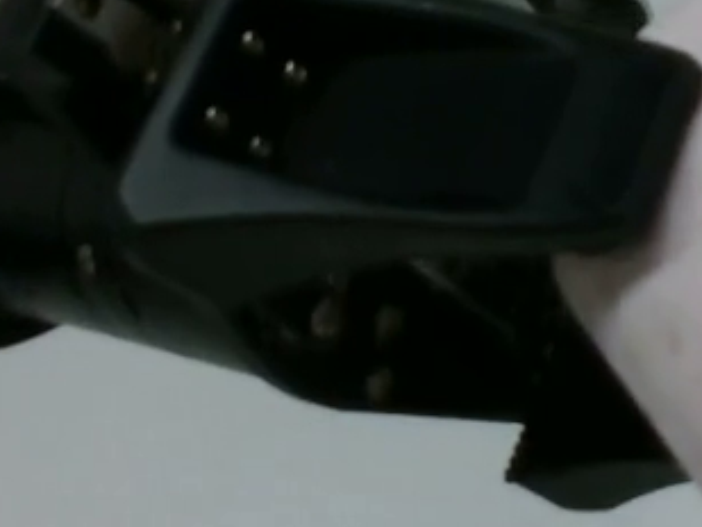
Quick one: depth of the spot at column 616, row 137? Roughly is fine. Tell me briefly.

Maybe 152 millimetres.

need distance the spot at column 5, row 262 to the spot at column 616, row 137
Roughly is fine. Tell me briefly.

Best guess: 165 millimetres.

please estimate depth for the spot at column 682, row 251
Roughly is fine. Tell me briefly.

Approximately 152 millimetres.

